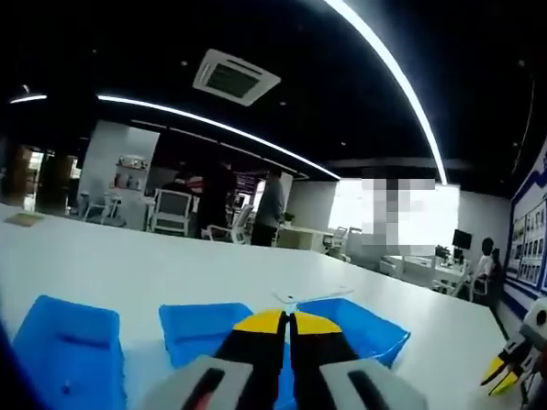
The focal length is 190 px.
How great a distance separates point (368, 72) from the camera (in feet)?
5.195

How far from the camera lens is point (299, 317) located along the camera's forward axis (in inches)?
3.79

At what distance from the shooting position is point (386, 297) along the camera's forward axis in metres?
0.507

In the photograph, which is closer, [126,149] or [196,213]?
[196,213]

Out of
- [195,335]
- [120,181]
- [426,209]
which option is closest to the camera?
[195,335]

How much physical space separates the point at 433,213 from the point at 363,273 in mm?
4082

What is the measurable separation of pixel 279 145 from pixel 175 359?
14.194ft

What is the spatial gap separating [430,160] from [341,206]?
256.2 cm

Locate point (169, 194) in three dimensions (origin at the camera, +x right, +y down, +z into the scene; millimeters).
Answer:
(-1300, -152, 2172)

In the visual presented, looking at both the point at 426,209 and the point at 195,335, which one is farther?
the point at 426,209

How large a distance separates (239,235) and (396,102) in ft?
8.807

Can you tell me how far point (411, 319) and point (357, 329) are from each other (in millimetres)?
224

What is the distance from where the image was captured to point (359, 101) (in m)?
2.150

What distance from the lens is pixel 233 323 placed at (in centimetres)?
23.7

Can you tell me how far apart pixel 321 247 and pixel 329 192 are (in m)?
1.589

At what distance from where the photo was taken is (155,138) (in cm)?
317.0

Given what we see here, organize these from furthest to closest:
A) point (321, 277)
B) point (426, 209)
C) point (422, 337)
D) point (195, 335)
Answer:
1. point (426, 209)
2. point (321, 277)
3. point (422, 337)
4. point (195, 335)

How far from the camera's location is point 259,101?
265.6 centimetres

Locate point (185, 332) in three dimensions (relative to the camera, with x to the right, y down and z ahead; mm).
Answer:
(-116, 160, 191)

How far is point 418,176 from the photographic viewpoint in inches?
143.23

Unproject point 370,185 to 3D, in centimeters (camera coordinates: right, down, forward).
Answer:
(247.3, -54.1, 452.9)

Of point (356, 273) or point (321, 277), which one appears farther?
point (356, 273)

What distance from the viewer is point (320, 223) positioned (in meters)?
4.954
